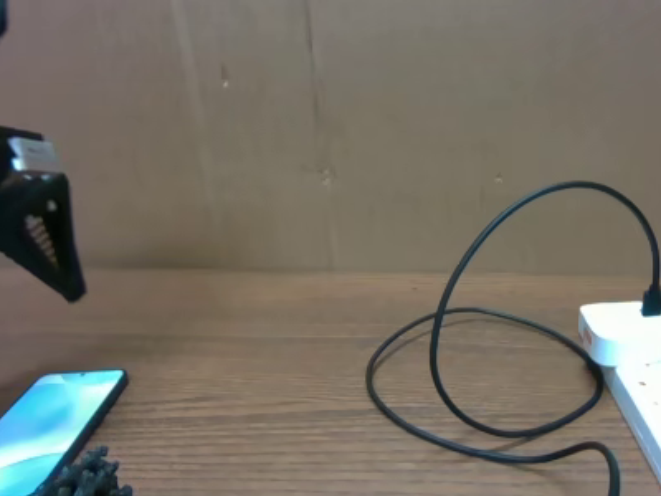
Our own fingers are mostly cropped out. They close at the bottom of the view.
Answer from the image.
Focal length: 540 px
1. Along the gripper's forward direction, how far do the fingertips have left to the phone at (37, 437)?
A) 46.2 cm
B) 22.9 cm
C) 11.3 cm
B) 22.9 cm
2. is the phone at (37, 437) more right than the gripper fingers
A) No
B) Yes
A) No
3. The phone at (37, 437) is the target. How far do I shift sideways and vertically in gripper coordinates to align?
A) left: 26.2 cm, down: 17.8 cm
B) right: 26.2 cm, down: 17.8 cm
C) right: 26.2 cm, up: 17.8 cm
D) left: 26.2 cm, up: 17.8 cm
A) left: 26.2 cm, down: 17.8 cm
